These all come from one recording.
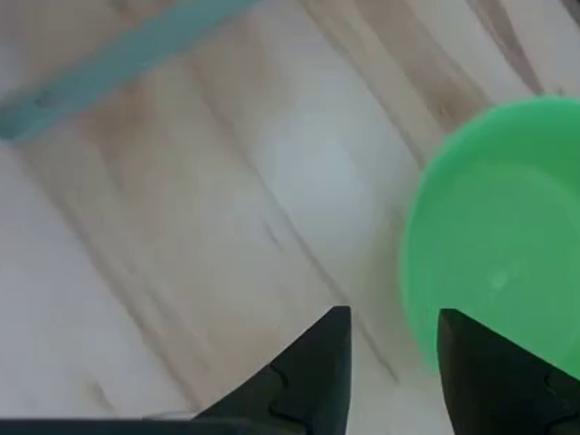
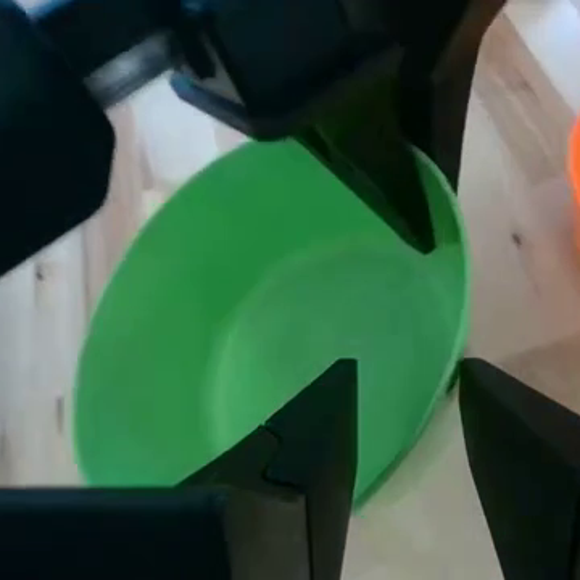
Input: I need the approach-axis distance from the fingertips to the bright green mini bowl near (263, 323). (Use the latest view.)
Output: 70 mm along the approach axis.
